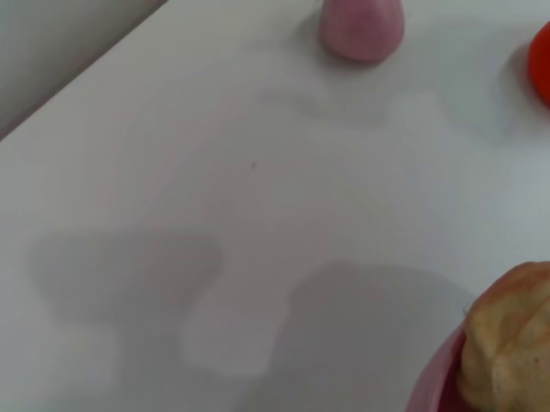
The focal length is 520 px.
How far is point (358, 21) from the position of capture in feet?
1.170

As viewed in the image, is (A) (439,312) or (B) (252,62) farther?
(B) (252,62)

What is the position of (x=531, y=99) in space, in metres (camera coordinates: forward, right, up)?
(0.385, 0.191, 0.080)

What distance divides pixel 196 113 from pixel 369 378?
203 millimetres

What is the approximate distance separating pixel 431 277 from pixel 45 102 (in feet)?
0.956

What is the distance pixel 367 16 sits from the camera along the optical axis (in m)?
0.355

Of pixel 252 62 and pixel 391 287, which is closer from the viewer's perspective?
pixel 391 287

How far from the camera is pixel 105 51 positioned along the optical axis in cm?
40.1

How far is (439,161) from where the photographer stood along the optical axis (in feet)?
1.172

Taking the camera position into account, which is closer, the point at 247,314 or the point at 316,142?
the point at 247,314

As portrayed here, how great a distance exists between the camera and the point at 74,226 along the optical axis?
32.0 cm

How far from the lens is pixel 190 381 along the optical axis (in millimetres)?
287

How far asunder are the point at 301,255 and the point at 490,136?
0.163 metres

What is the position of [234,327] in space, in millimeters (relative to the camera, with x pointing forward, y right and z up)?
(301, -20, -69)

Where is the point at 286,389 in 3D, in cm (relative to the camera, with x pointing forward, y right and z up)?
(28.9, 1.0, -10.0)

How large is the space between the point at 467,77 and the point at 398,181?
4.20 inches

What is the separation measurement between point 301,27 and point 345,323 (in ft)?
0.739

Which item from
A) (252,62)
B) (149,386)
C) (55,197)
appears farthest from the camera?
(252,62)

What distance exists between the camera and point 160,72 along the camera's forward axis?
0.371 meters

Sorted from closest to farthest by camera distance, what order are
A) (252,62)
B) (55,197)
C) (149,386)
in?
(149,386)
(55,197)
(252,62)

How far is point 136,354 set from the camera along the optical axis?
0.956 ft

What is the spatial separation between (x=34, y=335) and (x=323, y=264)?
0.169 metres

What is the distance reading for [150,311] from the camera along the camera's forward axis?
30.2cm
